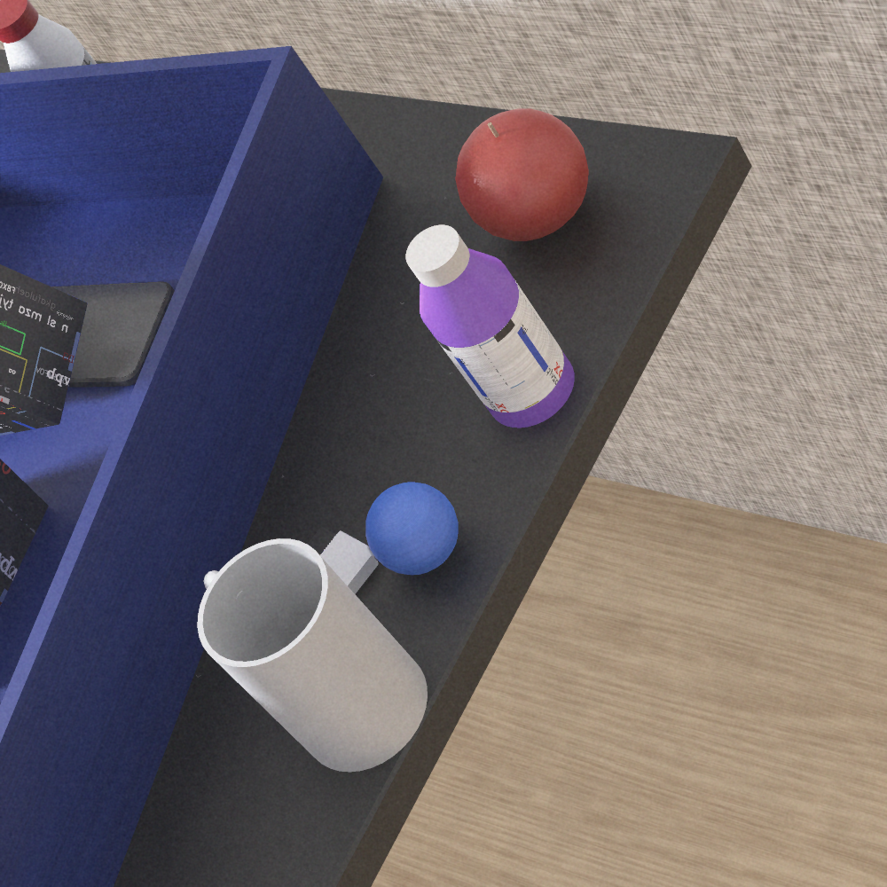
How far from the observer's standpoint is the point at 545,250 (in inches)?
53.32

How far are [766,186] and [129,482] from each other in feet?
2.338

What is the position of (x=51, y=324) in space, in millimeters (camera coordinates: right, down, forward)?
(-215, -65, 1302)

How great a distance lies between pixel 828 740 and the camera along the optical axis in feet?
7.005

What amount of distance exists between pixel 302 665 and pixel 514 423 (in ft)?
0.725

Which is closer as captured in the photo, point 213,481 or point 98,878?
point 98,878

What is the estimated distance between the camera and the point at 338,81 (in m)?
1.963

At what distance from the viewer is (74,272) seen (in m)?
1.523

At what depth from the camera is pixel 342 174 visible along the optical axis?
4.630 ft

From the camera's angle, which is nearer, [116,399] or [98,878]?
[98,878]

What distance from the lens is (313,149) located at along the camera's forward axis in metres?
1.384

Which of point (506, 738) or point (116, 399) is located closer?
point (116, 399)

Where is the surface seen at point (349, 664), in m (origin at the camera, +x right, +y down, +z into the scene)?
(-0.046, 0.107, 1.149)

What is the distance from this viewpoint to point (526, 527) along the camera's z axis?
1248 millimetres

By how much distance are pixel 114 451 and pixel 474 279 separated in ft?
0.682

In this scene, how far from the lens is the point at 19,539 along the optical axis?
4.560ft

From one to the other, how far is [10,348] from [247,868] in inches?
12.21
